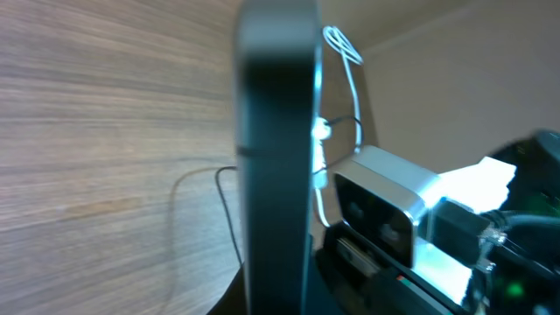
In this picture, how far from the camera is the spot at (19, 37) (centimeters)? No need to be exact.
30 centimeters.
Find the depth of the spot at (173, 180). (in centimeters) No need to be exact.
39 centimeters.
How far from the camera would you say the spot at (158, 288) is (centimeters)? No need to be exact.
36 centimeters.
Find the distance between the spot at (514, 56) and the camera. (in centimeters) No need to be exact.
68 centimeters.
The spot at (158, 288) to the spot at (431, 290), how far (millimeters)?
332 millimeters.
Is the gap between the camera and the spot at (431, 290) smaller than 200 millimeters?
Yes.
